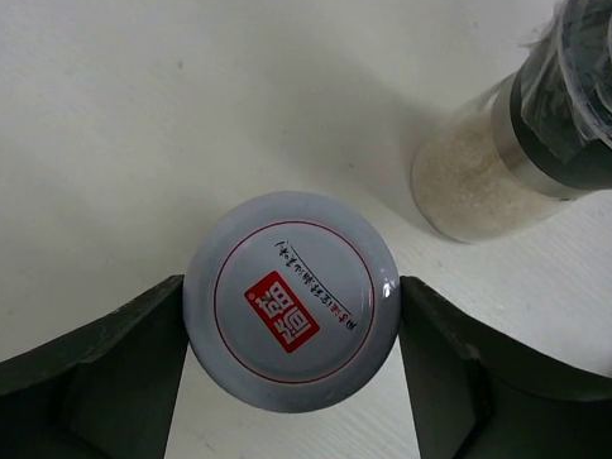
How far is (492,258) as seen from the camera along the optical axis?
0.243 metres

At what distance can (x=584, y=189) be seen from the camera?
15.0 cm

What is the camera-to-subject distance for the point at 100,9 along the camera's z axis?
0.247m

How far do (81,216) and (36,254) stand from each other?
0.026m

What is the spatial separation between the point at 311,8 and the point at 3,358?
22.4cm

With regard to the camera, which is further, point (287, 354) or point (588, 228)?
point (588, 228)

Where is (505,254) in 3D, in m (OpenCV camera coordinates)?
(0.099, 0.013, 0.244)

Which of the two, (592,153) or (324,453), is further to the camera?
(324,453)

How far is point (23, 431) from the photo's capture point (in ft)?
0.210

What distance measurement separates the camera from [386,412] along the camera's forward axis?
22.7cm

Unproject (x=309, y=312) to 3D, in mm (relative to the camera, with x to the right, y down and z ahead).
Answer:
(1, 21, 126)

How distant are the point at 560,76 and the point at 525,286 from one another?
0.148 metres

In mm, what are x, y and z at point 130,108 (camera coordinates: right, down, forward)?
(-85, -59, 240)

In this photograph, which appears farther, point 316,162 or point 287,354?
point 316,162

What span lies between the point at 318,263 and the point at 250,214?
0.87 inches

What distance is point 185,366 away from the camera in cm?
22.3

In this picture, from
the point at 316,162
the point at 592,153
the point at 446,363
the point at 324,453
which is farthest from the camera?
the point at 316,162

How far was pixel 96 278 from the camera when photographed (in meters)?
0.226

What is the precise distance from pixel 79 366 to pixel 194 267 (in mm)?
52

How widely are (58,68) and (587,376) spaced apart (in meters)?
0.254

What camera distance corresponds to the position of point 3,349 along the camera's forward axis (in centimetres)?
21.7

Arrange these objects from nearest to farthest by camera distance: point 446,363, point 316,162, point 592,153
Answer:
point 446,363 < point 592,153 < point 316,162

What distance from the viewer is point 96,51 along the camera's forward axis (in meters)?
0.243
